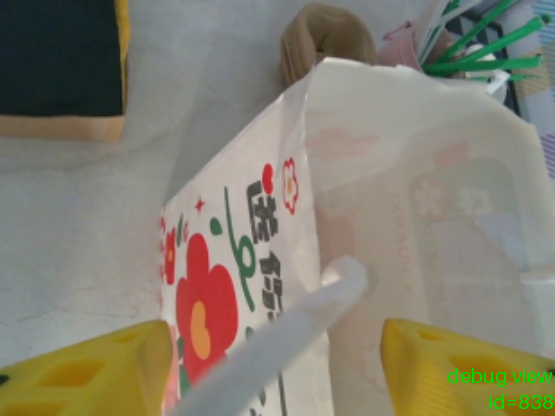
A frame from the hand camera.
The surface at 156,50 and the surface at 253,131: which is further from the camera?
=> The surface at 156,50, by depth.
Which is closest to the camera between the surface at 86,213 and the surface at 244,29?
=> The surface at 86,213, by the look of it.
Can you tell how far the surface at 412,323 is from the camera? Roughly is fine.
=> It's roughly 8 cm from the lens.
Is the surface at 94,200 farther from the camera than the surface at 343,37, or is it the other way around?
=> The surface at 343,37, I'd say.
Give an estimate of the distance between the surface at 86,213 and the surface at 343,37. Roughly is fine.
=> It comes to 33 cm.
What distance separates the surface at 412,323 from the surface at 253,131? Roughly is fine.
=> Estimated: 9 cm.
